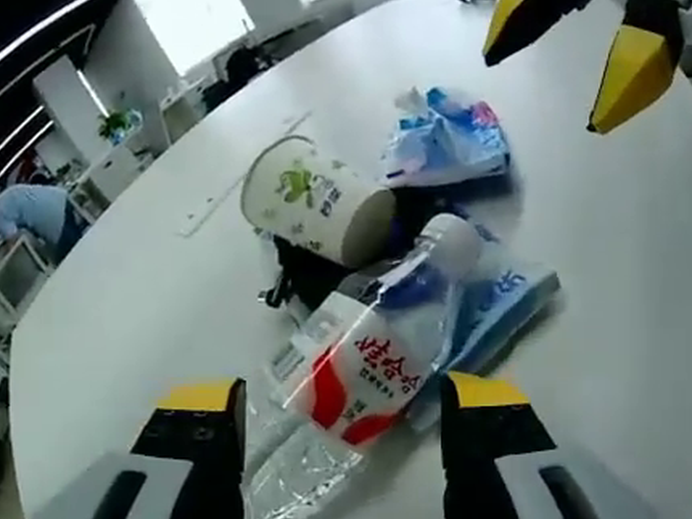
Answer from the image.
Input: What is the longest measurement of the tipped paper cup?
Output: 99 millimeters
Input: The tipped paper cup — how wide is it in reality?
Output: 57 millimeters
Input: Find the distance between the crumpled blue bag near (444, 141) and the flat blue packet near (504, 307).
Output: 120 millimeters
